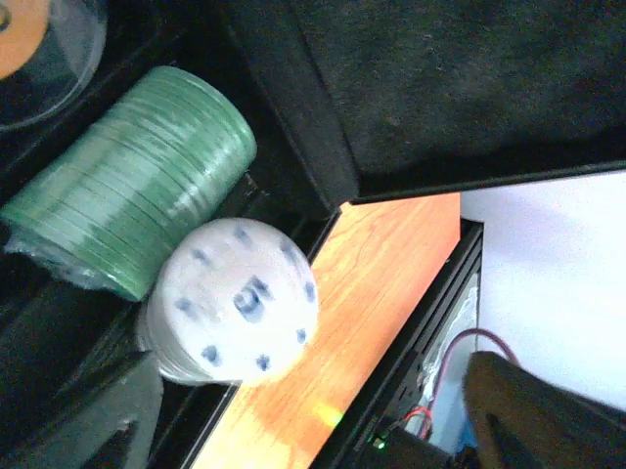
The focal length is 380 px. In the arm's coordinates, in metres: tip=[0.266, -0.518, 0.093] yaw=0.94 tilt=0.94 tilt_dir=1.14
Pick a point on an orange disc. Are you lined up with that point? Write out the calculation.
Orange disc: at (22, 17)
Spot straight below the gripper: (282, 360)
Error right in the picture ≈ -0.030 m
Error up in the picture ≈ 0.083 m
Picture right, in the arm's axes = (cos(yaw), sin(yaw)) = (cos(0.94), sin(0.94)) = (0.590, 0.808)
Picture up, in the arm's axes = (-sin(yaw), cos(yaw)) = (-0.808, 0.590)
Move = error right × picture right + error up × picture up = -0.030 × (0.590, 0.808) + 0.083 × (-0.808, 0.590) = (-0.085, 0.025) m
Target = tip + move = (0.266, -0.518) + (-0.085, 0.025) = (0.181, -0.493) m
Length of the move = √((-0.085)² + 0.025²) = 0.089 m
Lined up (within 0.02 m)? 0.089 ≥ 0.02, so no
